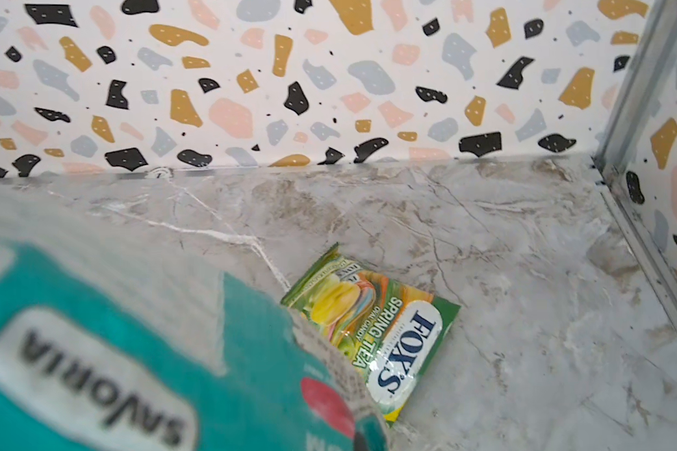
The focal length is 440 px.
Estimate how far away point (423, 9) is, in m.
0.483
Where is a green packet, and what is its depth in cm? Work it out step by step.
Location: (381, 320)
Edges: (293, 286), (426, 365)
Apparent size = sqrt((426 - 293)^2 + (365 - 286)^2) = 155 px
Physical size ≈ 14.0 cm
Depth = focal length * physical size / apparent size = 440 * 14.0 / 155 = 39.7 cm
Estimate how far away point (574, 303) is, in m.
0.418
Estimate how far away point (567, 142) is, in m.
0.586
